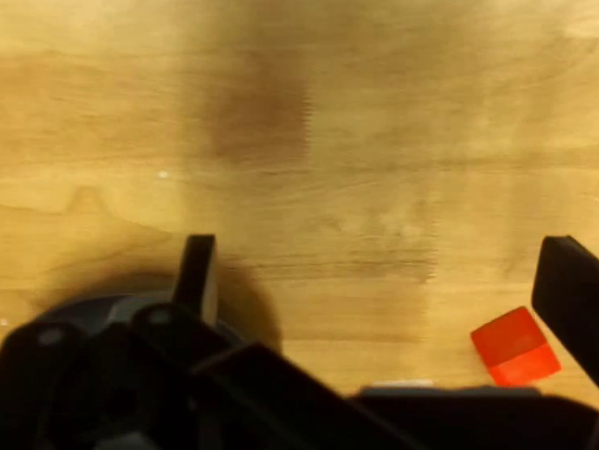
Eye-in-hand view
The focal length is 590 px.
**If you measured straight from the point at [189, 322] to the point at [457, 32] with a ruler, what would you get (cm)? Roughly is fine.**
Around 28 cm, point to point.

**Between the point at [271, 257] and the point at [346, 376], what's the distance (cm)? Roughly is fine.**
I'd say 10 cm.

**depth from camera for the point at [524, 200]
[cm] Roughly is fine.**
I'd estimate 37 cm.

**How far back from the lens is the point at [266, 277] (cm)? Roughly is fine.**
Close to 39 cm.

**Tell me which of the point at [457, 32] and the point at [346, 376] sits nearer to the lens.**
The point at [457, 32] is closer to the camera.

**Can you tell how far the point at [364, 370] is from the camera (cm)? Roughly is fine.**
About 41 cm from the camera.

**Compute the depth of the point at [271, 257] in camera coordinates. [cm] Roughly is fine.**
38 cm, roughly.

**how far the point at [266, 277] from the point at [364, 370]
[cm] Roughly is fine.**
The distance is about 9 cm.

